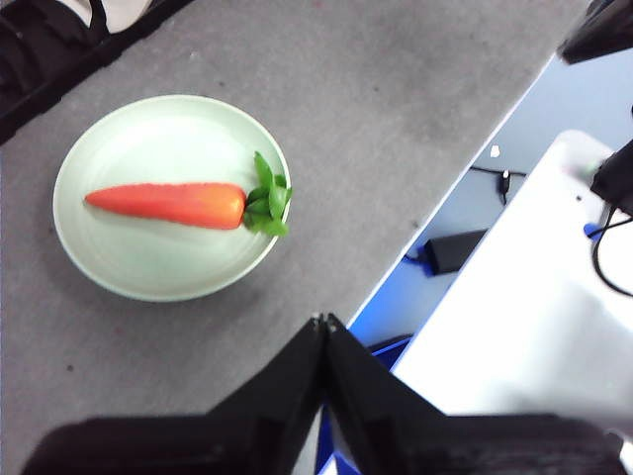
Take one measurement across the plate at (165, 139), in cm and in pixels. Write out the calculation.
Real size ≈ 19.4 cm
Opposite edges: (144, 299), (193, 96)
Size in pixels = √((193 - 144)² + (299 - 96)²) = 209 px
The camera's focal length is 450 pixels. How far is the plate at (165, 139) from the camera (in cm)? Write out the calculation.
Depth = focal length · real size / size in pixels = 450 · 19.4 / 209 = 41.8 cm
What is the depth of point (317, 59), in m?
0.496
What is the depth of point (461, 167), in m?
0.461
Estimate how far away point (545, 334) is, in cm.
40.0
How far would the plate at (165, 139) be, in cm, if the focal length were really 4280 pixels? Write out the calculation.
Depth = focal length · real size / size in pixels = 4280 · 19.4 / 209 = 397.3 cm
